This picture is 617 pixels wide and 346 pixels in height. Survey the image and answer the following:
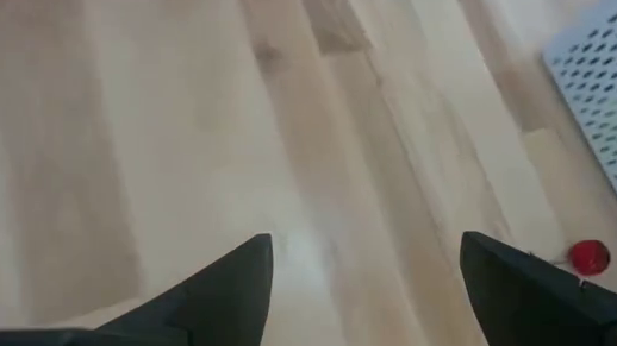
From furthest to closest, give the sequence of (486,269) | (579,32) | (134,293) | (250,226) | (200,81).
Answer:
1. (579,32)
2. (200,81)
3. (250,226)
4. (134,293)
5. (486,269)

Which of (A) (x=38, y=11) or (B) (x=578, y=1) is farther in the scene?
(B) (x=578, y=1)

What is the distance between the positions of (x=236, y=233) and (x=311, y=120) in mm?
82

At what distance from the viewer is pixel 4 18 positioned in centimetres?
21.2

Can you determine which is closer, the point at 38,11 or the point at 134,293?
the point at 134,293

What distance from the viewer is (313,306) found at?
20.1 centimetres

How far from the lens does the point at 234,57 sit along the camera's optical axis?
23.9cm

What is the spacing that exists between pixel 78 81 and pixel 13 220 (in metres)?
0.08

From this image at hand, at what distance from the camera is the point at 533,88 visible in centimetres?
29.7

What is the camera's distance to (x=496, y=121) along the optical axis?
27.6cm

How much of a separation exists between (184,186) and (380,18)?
0.599 ft

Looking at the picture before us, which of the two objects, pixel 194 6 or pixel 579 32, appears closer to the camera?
pixel 194 6

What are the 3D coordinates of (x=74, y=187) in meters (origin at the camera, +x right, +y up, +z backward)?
(-0.113, -0.007, -0.193)

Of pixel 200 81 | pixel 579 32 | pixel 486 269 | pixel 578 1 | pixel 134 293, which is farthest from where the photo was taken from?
pixel 578 1

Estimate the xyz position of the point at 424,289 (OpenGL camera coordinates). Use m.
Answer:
(0.068, -0.068, -0.219)

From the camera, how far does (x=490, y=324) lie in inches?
3.43

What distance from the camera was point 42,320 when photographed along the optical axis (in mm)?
172

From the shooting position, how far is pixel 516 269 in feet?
0.25

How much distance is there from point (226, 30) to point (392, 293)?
0.19 meters

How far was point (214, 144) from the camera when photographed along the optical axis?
0.22m

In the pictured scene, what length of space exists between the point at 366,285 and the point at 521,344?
0.14 m

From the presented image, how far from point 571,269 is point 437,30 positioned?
196 mm

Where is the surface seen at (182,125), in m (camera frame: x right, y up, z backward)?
(-0.068, 0.026, -0.217)
